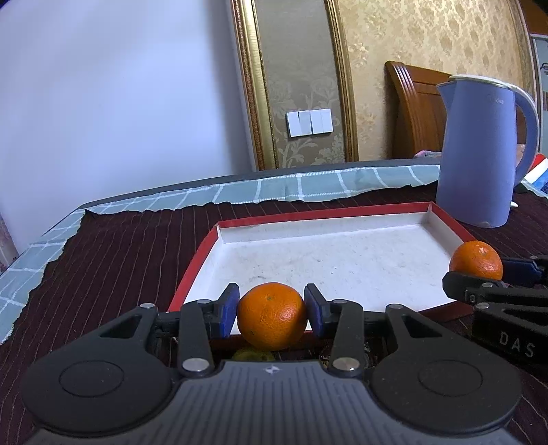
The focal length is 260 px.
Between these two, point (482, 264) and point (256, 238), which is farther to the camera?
point (256, 238)

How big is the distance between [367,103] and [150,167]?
0.917 metres

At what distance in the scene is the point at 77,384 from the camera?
0.041 m

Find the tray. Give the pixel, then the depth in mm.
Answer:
[260,223], 348 mm

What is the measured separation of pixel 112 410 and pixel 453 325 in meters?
0.252

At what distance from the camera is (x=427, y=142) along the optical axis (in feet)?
3.063

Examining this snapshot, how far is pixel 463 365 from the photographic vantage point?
0.048 meters

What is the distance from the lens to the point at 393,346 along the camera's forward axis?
70 mm

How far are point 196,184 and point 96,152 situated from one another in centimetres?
52.3

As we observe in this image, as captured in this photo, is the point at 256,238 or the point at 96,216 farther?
the point at 96,216

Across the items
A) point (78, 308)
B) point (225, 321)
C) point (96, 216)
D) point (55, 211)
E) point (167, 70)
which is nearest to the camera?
point (225, 321)

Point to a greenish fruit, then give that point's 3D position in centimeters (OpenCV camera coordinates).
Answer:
(252, 354), at (-1.3, 9.0, 16.6)

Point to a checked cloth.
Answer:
(274, 188)

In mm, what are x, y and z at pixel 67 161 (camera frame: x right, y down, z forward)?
(-818, -269, 766)

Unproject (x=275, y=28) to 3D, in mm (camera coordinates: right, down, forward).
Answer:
(15, -701, 704)

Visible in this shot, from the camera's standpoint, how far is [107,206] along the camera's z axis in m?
0.642

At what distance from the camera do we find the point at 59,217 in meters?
0.834

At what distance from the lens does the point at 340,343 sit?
0.072 metres

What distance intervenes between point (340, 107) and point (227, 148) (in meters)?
0.458

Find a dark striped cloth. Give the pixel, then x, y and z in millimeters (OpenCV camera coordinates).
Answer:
[120, 253], at (-256, 44, 381)

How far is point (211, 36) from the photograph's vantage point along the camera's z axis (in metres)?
0.728
